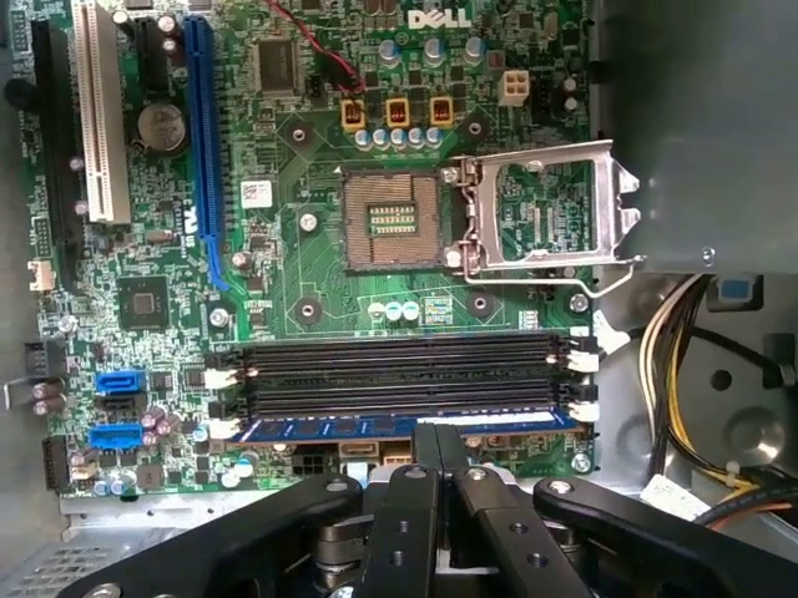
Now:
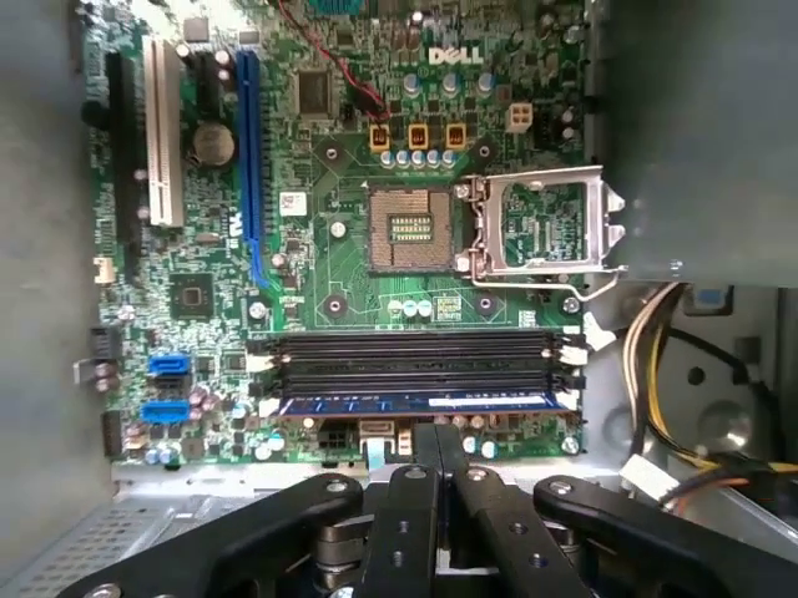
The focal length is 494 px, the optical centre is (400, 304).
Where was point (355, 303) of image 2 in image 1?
[331, 306]
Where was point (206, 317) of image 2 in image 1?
[160, 326]
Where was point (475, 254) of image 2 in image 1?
[467, 247]
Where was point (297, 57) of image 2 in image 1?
[256, 25]
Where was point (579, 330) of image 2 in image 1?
[588, 332]
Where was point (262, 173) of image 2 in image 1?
[220, 160]
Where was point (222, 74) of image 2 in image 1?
[167, 44]
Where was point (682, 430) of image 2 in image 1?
[707, 442]
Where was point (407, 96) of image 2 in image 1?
[384, 66]
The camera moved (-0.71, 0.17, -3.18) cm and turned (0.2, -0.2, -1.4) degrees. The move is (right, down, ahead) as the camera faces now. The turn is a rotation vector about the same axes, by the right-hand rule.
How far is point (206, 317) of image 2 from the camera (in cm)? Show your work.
Same point in image 1: (160, 326)
Lens distortion: small
Corrected for the turn = (160, 326) rotated by (-0.2, 0.2, 1.4) degrees = (162, 322)
Parallax in x = 162 - 206 = -44 px
Pixels from centre = 162 - 400 = -238 px
Depth = (focal length * move right - pixels from centre * move ahead) / parallax = (494 * (-0.71) - (-238) * (-3.18)) / (-44) = (-350.74 - 756.84) / (-44) = -1107.58 / (-44) = 25.2 cm
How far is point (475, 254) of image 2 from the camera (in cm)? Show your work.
Same point in image 1: (467, 247)
Lens distortion: small
Corrected for the turn = (467, 247) rotated by (-0.2, 0.2, 1.4) degrees = (470, 250)
Parallax in x = 470 - 475 = -5 px, too small to triangulate
Estimated depth ≈ 24.1 cm
